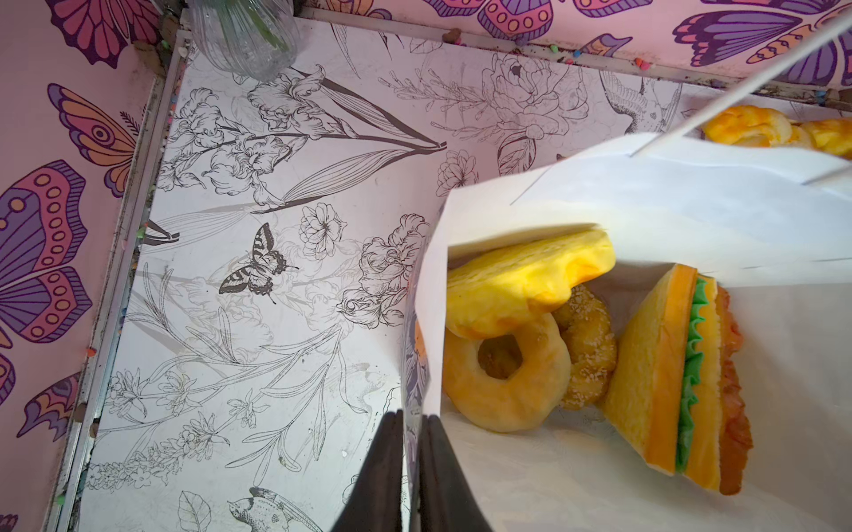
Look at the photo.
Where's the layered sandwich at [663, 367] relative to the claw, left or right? Right.
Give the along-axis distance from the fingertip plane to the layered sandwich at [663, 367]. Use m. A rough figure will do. 0.08 m.
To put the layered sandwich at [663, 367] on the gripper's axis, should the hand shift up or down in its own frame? Down.
